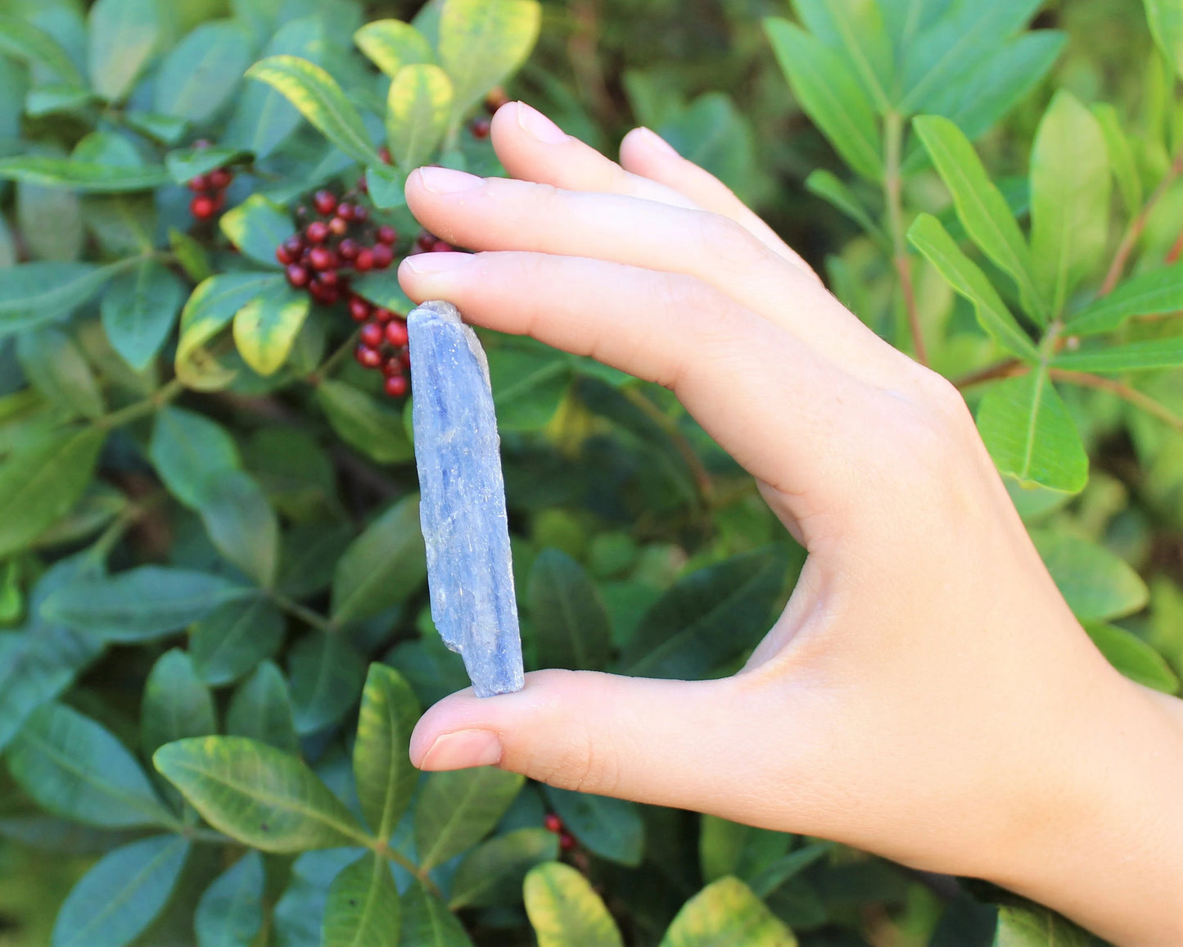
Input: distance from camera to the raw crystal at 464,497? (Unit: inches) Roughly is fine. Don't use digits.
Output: Ten inches
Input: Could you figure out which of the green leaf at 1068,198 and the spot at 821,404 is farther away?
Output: The green leaf at 1068,198
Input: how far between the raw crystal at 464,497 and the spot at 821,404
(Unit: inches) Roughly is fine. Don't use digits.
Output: Three inches
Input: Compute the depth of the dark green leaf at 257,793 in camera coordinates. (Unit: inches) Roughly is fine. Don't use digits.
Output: Eleven inches
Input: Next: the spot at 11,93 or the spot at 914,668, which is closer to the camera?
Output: The spot at 914,668
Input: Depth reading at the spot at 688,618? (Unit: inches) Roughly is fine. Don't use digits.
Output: Thirteen inches
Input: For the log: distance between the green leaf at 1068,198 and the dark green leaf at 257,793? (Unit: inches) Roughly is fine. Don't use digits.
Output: Eight inches
